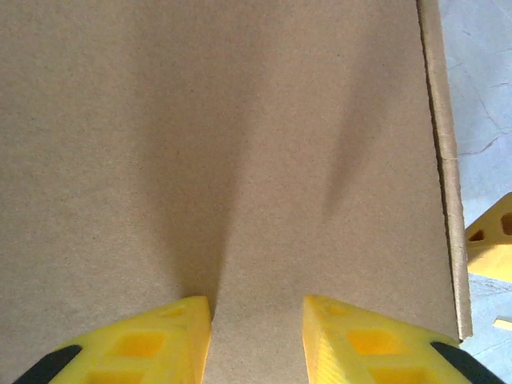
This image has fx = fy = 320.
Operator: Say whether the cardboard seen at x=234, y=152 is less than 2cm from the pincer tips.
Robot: No.
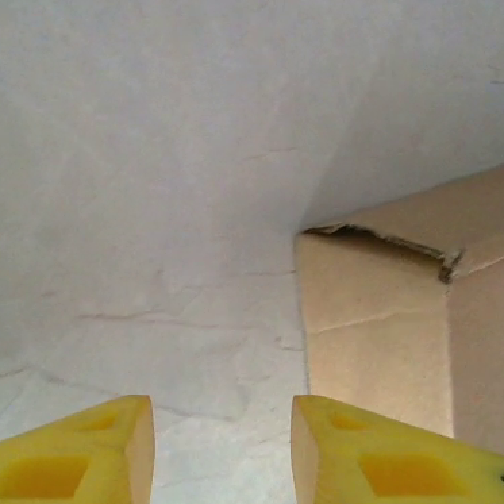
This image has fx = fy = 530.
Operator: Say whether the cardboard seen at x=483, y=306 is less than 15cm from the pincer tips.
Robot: Yes.
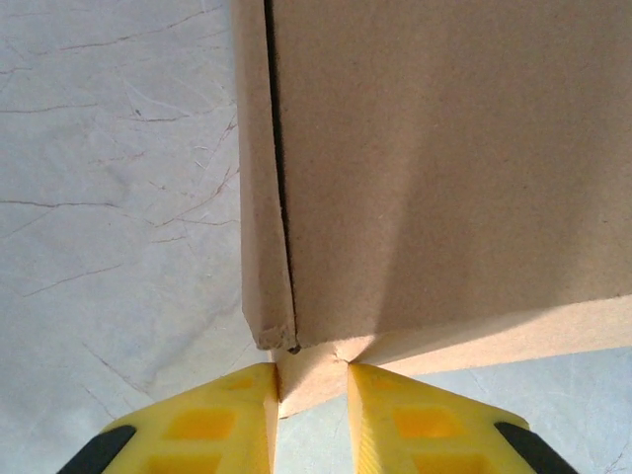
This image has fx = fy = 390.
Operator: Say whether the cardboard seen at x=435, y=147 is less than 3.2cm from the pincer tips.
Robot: No.
